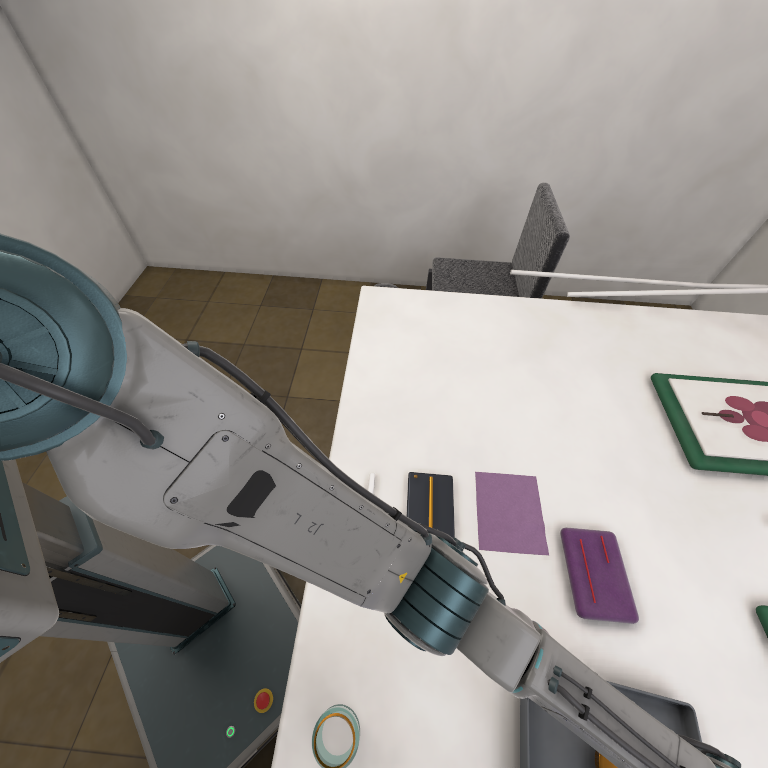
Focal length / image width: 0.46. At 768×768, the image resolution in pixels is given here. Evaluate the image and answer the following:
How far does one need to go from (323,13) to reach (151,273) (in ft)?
5.726

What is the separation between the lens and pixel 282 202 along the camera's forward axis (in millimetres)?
2015

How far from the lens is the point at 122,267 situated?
221.8 centimetres

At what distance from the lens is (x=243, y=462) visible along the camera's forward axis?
0.240 meters

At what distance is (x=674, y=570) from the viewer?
2.387 ft

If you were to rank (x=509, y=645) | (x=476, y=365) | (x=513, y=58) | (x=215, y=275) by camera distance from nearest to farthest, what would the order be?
(x=509, y=645), (x=476, y=365), (x=513, y=58), (x=215, y=275)

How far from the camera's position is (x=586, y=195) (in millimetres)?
1858

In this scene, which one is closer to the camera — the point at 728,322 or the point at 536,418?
the point at 536,418

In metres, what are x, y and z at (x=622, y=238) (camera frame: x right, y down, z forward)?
(1.302, -0.795, 2.019)

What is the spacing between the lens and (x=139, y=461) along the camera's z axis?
0.683 feet

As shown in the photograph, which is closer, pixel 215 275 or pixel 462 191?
pixel 462 191

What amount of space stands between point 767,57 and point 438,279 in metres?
1.460

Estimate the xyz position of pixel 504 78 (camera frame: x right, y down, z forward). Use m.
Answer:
(0.496, -1.257, 1.521)

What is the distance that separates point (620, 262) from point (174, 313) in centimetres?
260.8

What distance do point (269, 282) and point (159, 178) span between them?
0.753 m

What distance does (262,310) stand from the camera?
220.0 cm

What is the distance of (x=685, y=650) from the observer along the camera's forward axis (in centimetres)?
65.0

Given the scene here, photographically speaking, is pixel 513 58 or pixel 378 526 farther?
pixel 513 58

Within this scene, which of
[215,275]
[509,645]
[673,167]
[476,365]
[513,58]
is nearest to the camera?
[509,645]

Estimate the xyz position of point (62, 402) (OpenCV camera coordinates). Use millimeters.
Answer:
(-154, 9, 177)

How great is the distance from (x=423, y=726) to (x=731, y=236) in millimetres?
2612

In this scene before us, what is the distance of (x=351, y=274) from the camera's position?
7.715ft

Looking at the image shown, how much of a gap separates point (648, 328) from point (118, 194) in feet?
8.598
